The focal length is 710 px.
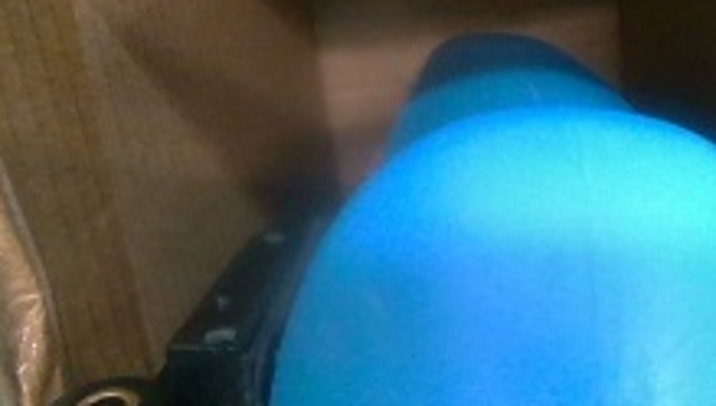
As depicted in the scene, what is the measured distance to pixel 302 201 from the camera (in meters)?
0.194

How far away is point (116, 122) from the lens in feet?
0.342

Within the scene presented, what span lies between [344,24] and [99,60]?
13.1cm

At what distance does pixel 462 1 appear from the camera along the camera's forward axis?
21.7cm

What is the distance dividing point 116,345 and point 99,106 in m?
0.032

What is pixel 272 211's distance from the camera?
6.64 inches

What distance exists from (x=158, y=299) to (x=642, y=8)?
14.8 centimetres

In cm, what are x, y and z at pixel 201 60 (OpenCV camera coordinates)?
(-2.8, -2.6, 13.7)

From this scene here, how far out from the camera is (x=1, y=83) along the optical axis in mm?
82

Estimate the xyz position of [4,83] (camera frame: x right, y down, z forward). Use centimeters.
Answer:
(-3.8, -1.3, 8.2)

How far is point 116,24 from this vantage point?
0.353 feet

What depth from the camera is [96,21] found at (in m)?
0.103

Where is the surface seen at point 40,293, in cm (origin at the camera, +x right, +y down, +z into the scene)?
(-3.4, 1.0, 8.2)

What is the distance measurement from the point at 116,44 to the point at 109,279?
0.112 ft

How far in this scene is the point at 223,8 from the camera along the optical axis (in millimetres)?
151

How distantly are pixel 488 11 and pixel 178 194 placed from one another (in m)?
0.131

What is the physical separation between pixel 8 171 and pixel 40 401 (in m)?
0.025

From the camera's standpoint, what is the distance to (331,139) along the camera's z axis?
230 mm
